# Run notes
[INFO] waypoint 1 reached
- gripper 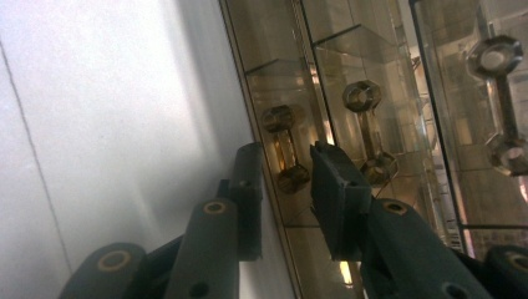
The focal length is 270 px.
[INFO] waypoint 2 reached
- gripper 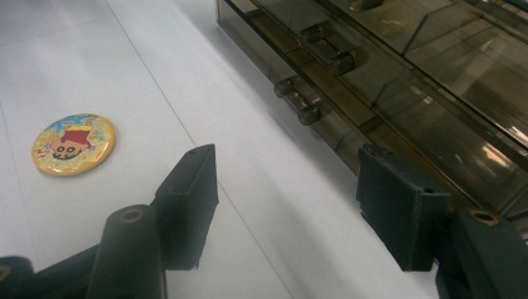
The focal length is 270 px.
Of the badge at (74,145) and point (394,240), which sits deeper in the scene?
badge at (74,145)
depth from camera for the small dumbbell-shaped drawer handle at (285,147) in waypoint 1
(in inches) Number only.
4
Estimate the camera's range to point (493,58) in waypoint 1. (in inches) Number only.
3
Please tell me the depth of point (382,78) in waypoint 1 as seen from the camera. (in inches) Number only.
3
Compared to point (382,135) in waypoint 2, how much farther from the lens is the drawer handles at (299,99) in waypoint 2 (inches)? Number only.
1
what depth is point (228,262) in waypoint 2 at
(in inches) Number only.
5
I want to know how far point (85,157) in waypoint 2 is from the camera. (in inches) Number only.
6
